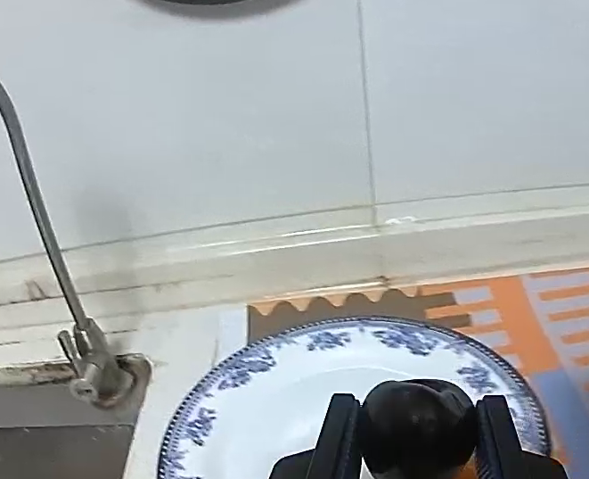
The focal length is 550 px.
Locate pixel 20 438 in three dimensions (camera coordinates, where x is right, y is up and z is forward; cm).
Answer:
(-22.1, -14.6, 36.9)

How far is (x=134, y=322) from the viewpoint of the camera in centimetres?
44.9

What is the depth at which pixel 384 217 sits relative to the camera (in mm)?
432

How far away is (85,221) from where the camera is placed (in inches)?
17.38

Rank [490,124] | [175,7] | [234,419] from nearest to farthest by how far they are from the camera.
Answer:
[234,419] → [175,7] → [490,124]

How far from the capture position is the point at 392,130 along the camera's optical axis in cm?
39.9

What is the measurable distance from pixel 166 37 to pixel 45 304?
256 mm

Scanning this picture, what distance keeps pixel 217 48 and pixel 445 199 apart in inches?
8.32

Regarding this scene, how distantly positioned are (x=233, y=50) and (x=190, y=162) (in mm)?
92

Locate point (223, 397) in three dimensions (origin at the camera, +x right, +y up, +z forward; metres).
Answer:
(-0.048, -0.099, 0.338)

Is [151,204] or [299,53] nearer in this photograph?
[299,53]

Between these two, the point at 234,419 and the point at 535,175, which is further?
the point at 535,175

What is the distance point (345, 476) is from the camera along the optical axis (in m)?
0.093

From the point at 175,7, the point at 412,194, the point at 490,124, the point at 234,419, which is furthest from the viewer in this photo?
the point at 412,194

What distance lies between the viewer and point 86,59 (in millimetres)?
376

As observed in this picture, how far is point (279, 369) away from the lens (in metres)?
0.356

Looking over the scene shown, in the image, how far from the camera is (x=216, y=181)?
42.3 centimetres

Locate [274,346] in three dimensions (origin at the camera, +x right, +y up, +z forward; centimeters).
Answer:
(-1.5, -7.3, 37.2)

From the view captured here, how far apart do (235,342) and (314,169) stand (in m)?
0.142

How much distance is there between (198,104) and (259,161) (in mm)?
64

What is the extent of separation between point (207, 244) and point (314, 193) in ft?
0.324

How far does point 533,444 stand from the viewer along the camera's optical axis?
0.837 ft

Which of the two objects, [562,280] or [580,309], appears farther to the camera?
[562,280]
